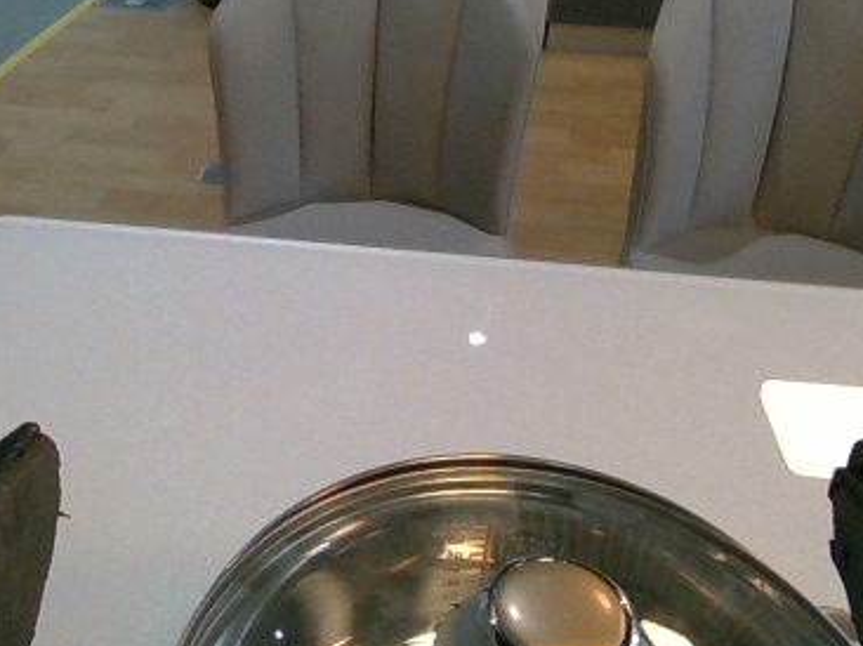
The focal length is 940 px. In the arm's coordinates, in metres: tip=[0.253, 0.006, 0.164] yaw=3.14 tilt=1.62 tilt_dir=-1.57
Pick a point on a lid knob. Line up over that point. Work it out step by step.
Lid knob: pixel (557, 623)
Where the gripper would land: below the picture
Gap right in the picture ≈ 0.053 m
Gap up in the picture ≈ 0.106 m
Picture right, in the arm's axes = (cos(yaw), sin(yaw)) = (cos(3.14), sin(3.14)) = (-1.000, 0.002)
Picture up, in the arm's axes = (-sin(yaw), cos(yaw)) = (-0.002, -1.000)
Move = gap right × picture right + gap up × picture up = 0.053 × (-1.000, 0.002) + 0.106 × (-0.002, -1.000) = (-0.053, -0.106) m
Target = tip + move = (0.253, 0.006) + (-0.053, -0.106) = (0.200, -0.100) m
Distance to move = √((-0.053)² + (-0.106)²) = 0.119 m
Lined up to begin with (within 0.02 m)? 0.119 ≥ 0.02, so no
